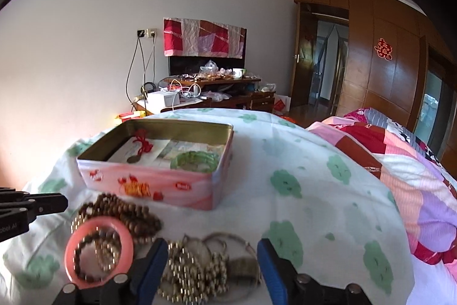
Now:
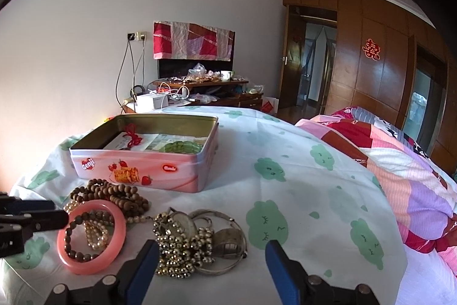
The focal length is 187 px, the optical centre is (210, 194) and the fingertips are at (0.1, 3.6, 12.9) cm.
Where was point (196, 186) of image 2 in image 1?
[210, 204]
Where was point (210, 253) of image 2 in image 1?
[225, 281]
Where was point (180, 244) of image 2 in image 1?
[195, 274]
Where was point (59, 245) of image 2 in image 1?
[67, 262]
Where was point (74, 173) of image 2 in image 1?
[82, 182]
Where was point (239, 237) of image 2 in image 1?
[254, 267]
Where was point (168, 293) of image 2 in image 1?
out of view
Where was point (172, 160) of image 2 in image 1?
[186, 178]
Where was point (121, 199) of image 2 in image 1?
[132, 220]
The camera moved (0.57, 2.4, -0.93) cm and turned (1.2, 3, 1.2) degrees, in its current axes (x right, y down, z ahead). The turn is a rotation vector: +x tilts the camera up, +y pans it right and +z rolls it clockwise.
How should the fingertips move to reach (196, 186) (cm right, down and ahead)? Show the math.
In image 1: (210, 204)
Lens distortion: small
Without the rotation = (210, 204) rotated by (-1.2, -3, -1.2) degrees = (200, 208)
Shift in y = 208 − 186 = 22 px
Pixels from centre = 208 − 194 = 14 px
Depth = (focal length × move down − pixels from centre × move ahead) ÷ shift = (187 × 2.4 − 14 × (-0.93)) ÷ 22 = (448.8 − (-13.02)) ÷ 22 = 461.82 ÷ 22 = 21.0 cm
Right of the camera = (x − centre x) × depth ÷ focal length = (196 − 210) × 21.0 ÷ 187 = -1.6 cm
Down from the camera = (y − centre y) × depth ÷ focal length = (186 − 194) × 21.0 ÷ 187 = -0.9 cm
From the fingertips = (right, down, depth) − fingertips = (-1.6, -0.9, 21.0) − (0.1, 3.6, 12.9) = (-1.7, -4.5, 8.1) cm
Between the fingers? no
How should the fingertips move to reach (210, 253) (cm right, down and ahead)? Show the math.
In image 1: (225, 281)
Lens distortion: too large to triangulate
Depth ≈ 14.1 cm
Right of the camera ≈ 0.0 cm
Down from the camera ≈ 4.6 cm
From the fingertips = (right, down, depth) − fingertips = (0.0, 4.6, 14.1) − (0.1, 3.6, 12.9) = (-0.1, 1.0, 1.2) cm
Between the fingers? maybe
